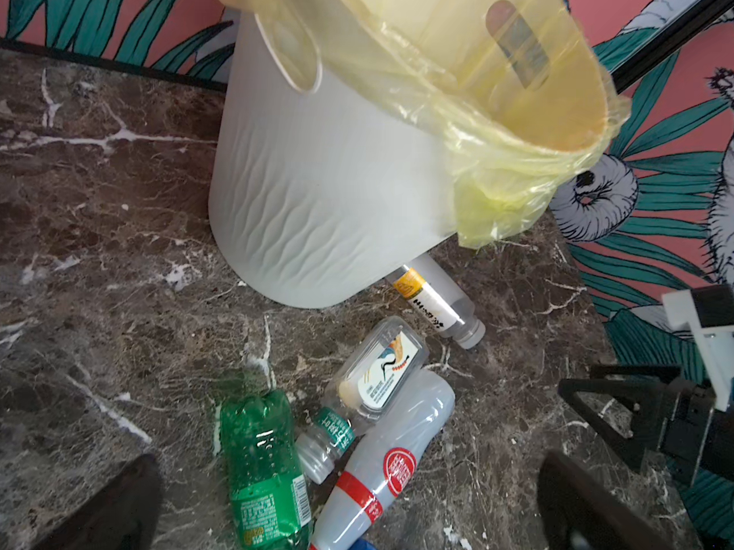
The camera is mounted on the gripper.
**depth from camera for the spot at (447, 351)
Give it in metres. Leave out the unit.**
0.517

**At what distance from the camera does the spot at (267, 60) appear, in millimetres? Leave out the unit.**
209

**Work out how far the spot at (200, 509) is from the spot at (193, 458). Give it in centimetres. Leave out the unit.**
3.7

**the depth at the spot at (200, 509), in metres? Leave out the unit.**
0.319

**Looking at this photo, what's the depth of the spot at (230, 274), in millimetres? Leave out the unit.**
404

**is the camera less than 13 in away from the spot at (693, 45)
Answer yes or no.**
No

